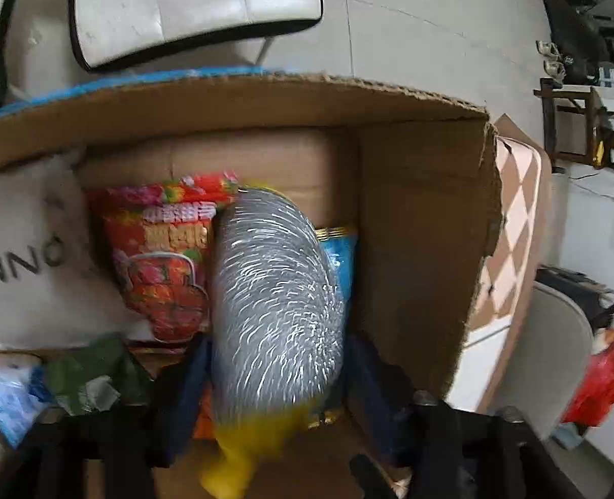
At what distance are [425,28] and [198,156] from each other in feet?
4.090

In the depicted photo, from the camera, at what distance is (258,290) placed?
115mm

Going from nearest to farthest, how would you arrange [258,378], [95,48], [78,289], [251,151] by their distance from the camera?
[258,378]
[78,289]
[251,151]
[95,48]

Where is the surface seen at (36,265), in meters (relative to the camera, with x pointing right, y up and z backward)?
(-0.133, -0.007, -0.111)

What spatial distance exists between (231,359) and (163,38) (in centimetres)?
49.6

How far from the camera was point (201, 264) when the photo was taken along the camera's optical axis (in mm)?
162

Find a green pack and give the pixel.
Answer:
(92,372)

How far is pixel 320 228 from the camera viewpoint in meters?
0.227

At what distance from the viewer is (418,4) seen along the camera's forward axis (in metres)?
0.901

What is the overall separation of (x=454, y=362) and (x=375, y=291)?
0.081 metres

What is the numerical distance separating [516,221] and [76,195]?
44.7cm

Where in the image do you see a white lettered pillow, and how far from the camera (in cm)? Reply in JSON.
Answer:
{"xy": [21, 266], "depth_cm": 10.8}

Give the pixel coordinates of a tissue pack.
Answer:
(6,393)

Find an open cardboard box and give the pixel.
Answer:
(275, 89)

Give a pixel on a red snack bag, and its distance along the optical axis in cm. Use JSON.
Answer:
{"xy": [163, 266], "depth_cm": 15.7}

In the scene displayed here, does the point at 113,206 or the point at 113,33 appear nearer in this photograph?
the point at 113,206

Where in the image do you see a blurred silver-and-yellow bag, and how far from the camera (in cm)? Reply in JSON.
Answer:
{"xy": [275, 296], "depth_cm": 11.4}

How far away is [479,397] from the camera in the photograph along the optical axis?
46.2cm

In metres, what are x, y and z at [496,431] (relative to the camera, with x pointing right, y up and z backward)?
(0.051, -0.046, -0.060)

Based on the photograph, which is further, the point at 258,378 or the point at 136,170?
the point at 136,170

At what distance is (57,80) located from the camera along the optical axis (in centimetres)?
55.1

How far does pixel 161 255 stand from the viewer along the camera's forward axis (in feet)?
0.509

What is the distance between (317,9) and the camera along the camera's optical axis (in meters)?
0.440
